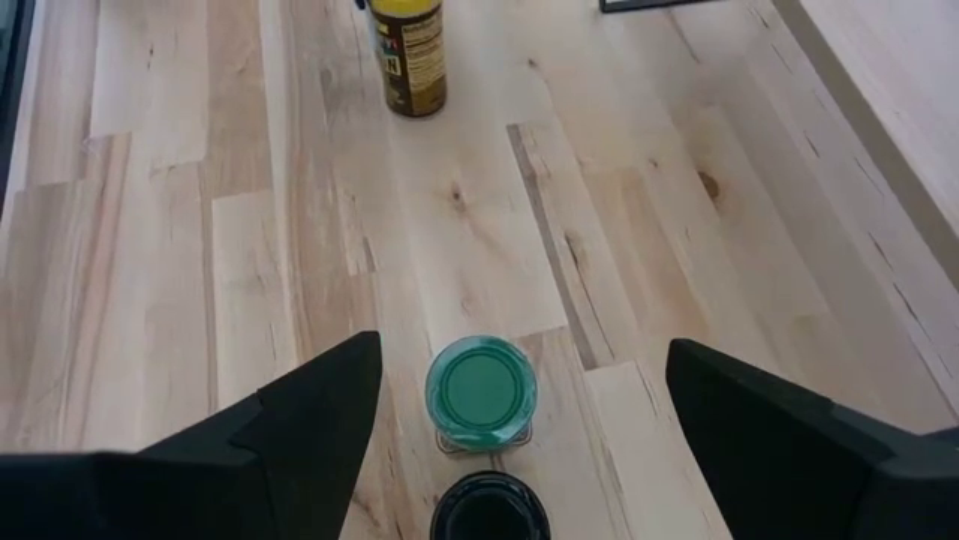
Write the position of the yellow-lidded jar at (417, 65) relative to the camera as x, y, z, in mm, using the axes x right, y down, z forward. (-43, -140, 327)
From the gripper camera's point of view, where exactly is the green lid? Please answer with x, y, z in mm using the axes x right, y down, z forward. (0, 44, 196)
